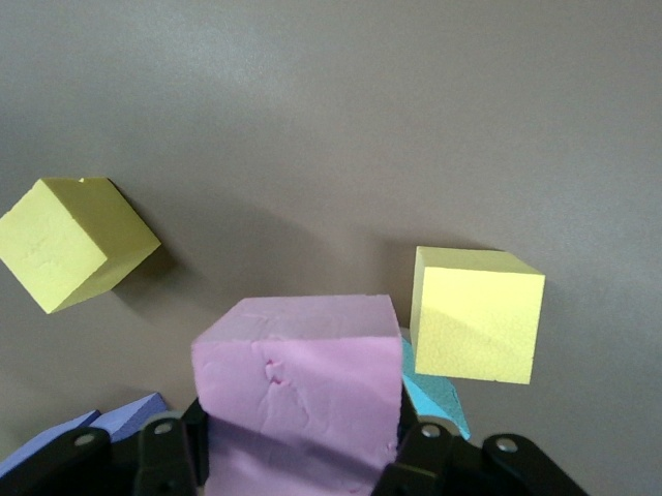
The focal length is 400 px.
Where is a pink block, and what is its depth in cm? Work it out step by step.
Position in the image: (300, 374)
Endpoints: (200, 399), (400, 394)
Apparent span = sqrt((400 - 200)^2 + (399 - 394)^2) = 200 px
Actual span ≈ 5.9 cm
Depth = focal length * actual span / apparent span = 400 * 5.9 / 200 = 11.8 cm
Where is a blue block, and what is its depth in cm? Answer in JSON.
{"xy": [432, 393], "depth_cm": 23.5}
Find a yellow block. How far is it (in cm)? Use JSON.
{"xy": [74, 238], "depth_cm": 23.6}
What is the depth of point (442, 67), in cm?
24.6
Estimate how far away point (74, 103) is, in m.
0.284
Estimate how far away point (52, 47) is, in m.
0.279
